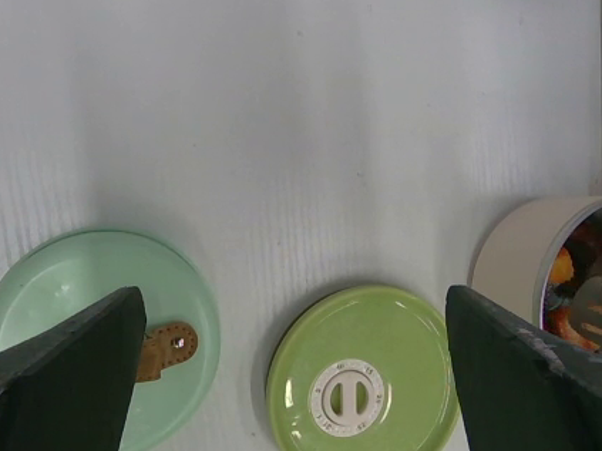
[INFO] left/right shift for the lime-green lid at pixel <359, 386>: 3 cm to the right
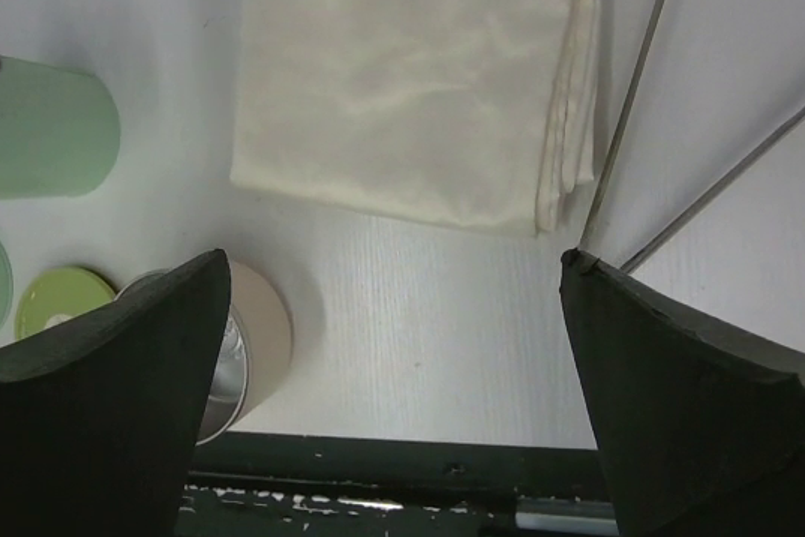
[INFO] left/right shift for the lime-green round lid at pixel <62, 294>: 27 cm to the left
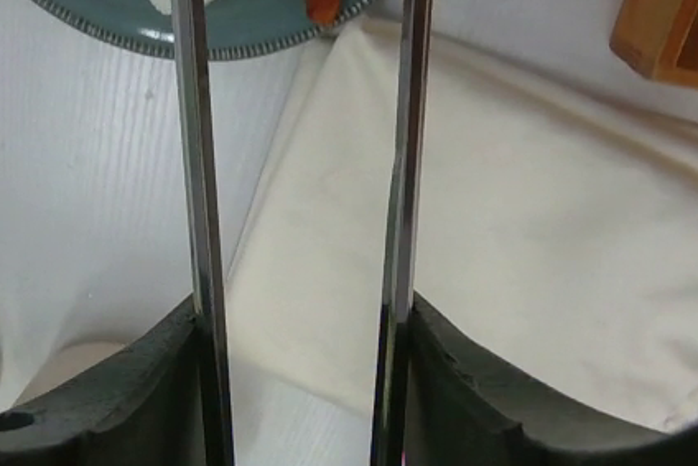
[INFO] left/right shift for the cream cloth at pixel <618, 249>: 13 cm to the right
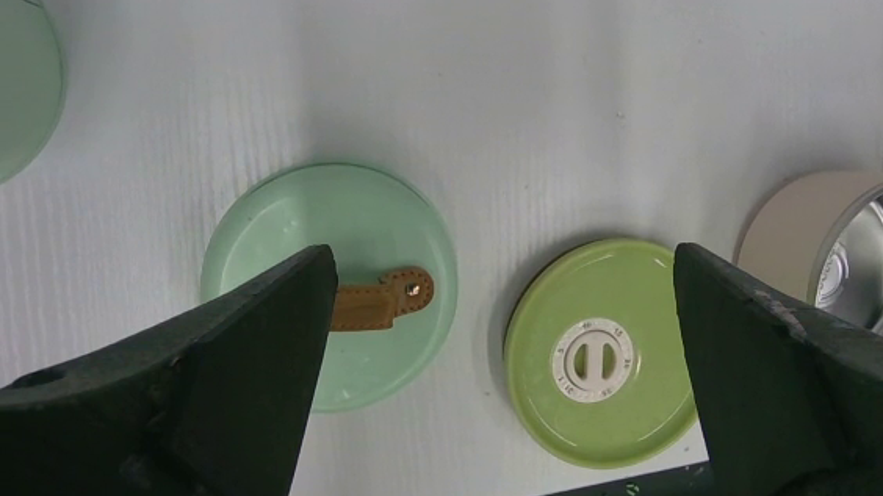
[INFO] left/right shift for the brown handle: 6 cm to the left
